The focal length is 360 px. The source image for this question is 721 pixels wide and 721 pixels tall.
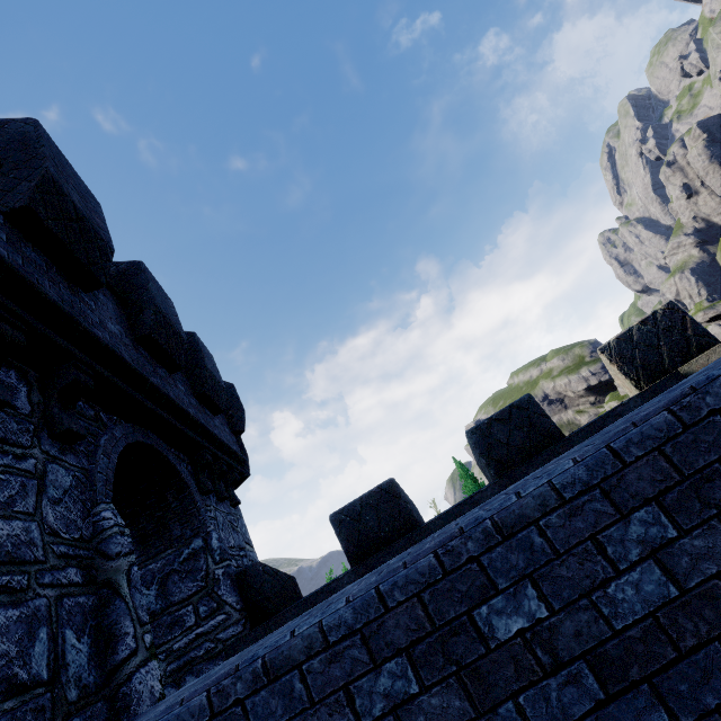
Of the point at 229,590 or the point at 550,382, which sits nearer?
the point at 229,590

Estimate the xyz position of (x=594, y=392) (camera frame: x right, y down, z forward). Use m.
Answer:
(46.89, 6.44, 72.31)

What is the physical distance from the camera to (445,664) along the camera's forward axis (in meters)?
1.83

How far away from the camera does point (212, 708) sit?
2.01 m

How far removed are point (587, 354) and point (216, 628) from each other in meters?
87.0

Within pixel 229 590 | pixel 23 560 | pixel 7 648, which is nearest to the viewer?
pixel 7 648

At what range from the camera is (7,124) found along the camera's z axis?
4.56 meters

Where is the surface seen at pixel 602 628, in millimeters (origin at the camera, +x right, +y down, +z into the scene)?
(1167, 1292, 1740)

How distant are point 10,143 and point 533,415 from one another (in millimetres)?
8259

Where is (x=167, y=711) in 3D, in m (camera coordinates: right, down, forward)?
(-1.12, 2.03, 2.08)

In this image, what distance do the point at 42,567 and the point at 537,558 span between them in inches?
147

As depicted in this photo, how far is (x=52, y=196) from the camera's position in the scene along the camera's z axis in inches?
166

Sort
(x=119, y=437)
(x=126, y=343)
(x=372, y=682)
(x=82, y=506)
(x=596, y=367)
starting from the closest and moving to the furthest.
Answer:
(x=372, y=682), (x=82, y=506), (x=119, y=437), (x=126, y=343), (x=596, y=367)

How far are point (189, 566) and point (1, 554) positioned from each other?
4251 millimetres

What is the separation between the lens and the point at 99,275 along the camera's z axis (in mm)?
4941

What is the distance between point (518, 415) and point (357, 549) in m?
3.59

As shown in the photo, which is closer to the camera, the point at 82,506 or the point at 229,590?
the point at 82,506

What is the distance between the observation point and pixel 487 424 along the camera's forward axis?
6.34 m

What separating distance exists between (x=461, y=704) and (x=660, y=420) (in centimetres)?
179

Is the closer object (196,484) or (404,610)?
(404,610)

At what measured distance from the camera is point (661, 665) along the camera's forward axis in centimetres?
165

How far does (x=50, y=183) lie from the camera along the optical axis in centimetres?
421

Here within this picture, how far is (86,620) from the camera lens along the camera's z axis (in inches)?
123
